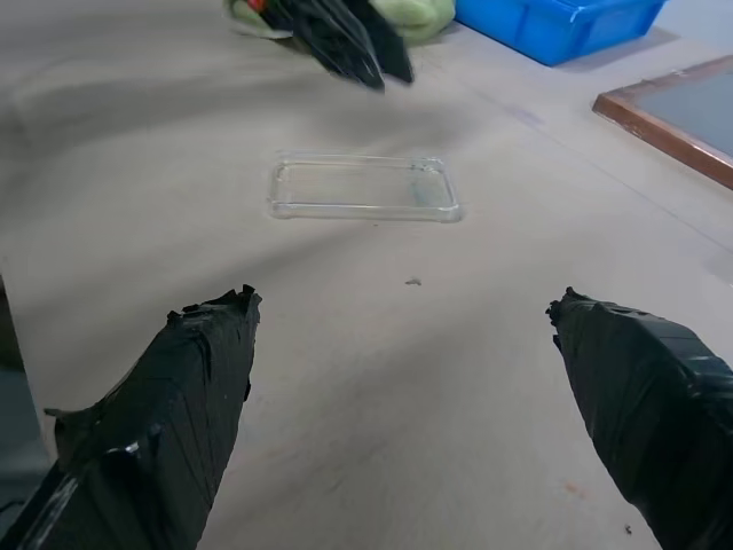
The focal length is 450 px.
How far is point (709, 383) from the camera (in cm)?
6.1
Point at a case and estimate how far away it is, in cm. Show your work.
Pixel: (363, 188)
Edges: (271, 185), (453, 190)
Apparent span = √((453 - 271)² + (190 - 185)²) = 182 px
Physical span ≈ 11.7 cm
Distance from the camera = focal length × physical span / apparent span = 450 × 11.7 / 182 = 28.9 cm
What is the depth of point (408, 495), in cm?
16.5
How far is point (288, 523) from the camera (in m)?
0.15
